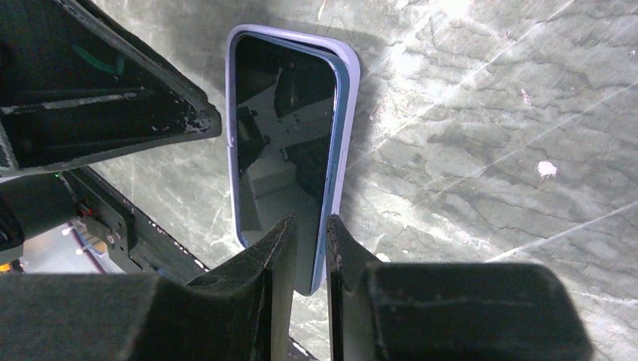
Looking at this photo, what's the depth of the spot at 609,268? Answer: 13 cm.
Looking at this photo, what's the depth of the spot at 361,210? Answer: 18 cm.
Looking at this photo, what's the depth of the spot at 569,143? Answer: 12 cm.
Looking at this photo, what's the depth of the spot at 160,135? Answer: 15 cm.
